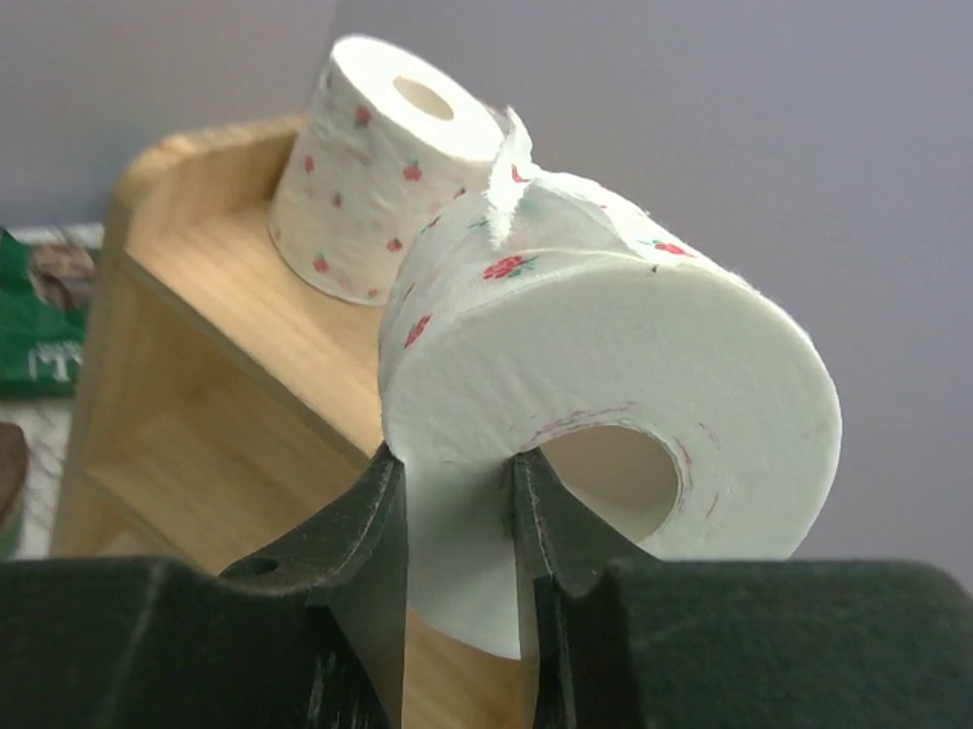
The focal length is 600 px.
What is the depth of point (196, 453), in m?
0.481
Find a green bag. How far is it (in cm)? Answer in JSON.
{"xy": [49, 272], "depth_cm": 69.1}
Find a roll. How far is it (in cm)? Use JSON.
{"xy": [397, 140], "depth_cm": 29.6}
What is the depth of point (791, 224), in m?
0.636
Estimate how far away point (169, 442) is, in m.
0.474
